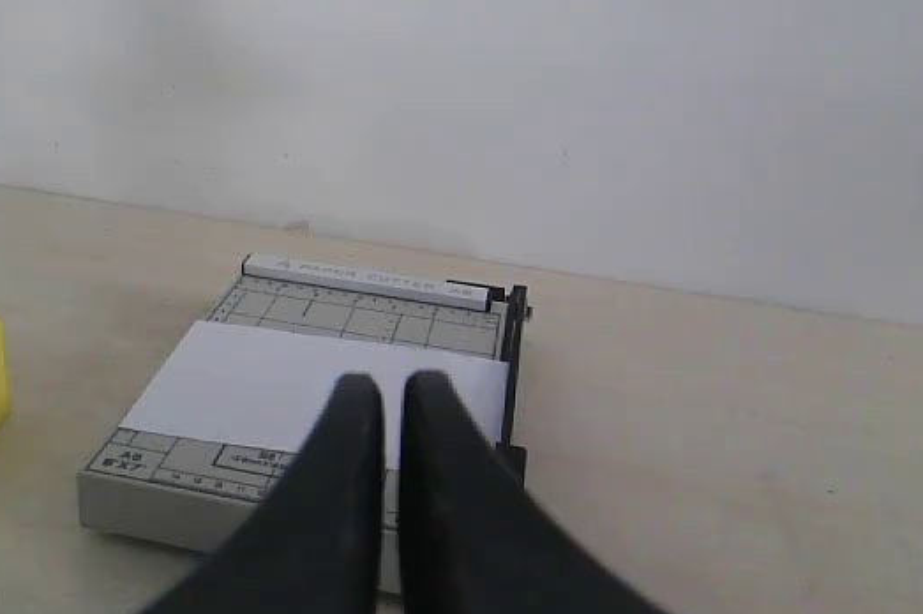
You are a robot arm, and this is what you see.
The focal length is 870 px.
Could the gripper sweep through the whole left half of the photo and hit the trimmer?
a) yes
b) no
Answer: a)
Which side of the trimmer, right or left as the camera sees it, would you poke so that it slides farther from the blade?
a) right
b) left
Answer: a)
